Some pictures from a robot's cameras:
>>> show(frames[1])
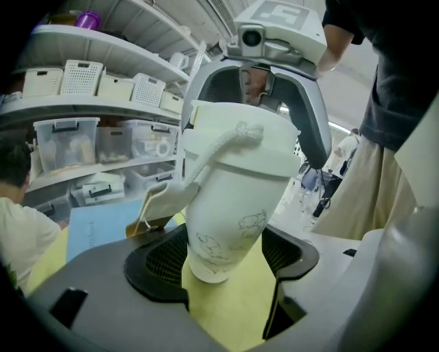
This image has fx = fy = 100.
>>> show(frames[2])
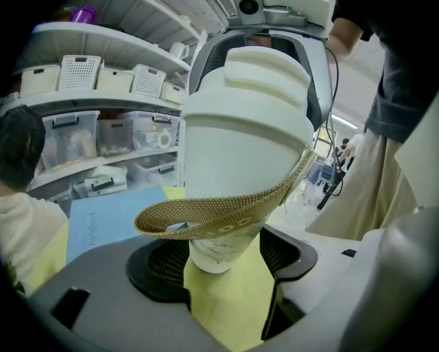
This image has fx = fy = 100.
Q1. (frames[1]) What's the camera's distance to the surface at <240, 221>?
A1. ~6.9 centimeters.

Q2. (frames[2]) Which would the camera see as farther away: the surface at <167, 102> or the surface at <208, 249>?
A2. The surface at <167, 102>.

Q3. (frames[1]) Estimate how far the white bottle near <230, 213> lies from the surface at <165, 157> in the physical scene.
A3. ~103.2 centimeters.

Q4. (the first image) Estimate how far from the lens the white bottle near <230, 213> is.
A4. ~6.5 centimeters.

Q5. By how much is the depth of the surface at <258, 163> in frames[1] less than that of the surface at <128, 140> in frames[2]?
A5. 51.3 centimeters.

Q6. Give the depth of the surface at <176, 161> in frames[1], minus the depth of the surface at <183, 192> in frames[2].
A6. 82.7 centimeters.

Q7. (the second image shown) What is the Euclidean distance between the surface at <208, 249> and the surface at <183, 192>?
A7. ~21.4 centimeters.

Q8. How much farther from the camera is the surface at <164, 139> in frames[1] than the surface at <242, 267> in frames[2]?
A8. 68.9 centimeters.

